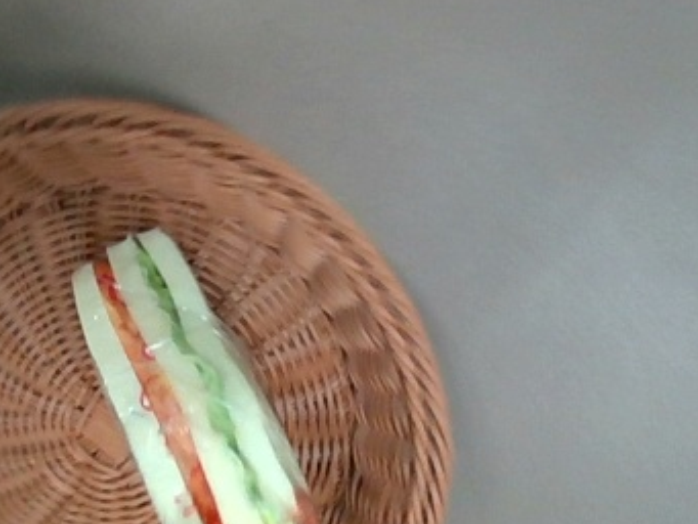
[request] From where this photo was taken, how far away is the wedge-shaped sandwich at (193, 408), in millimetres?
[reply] 288 millimetres
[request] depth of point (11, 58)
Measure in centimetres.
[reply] 34.9 centimetres
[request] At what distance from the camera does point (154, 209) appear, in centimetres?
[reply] 34.5 centimetres
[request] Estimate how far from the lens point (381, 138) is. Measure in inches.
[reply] 14.3 inches
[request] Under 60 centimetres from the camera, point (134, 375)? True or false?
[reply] true
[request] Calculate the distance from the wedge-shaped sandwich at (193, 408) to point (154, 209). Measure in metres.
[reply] 0.100 metres
